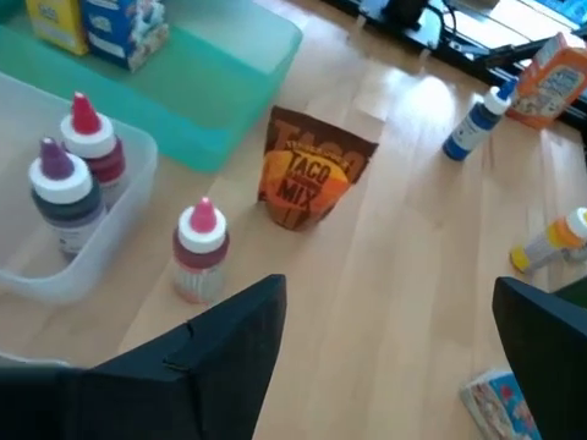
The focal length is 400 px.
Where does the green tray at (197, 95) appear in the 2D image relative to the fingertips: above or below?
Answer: above
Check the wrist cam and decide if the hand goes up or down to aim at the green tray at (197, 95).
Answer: up
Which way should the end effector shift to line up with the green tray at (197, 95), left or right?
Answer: left
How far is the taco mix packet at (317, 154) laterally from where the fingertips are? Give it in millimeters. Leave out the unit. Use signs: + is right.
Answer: -37
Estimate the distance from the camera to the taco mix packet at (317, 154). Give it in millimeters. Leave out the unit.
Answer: 299
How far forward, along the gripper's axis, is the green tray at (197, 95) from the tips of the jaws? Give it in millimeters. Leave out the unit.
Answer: 331
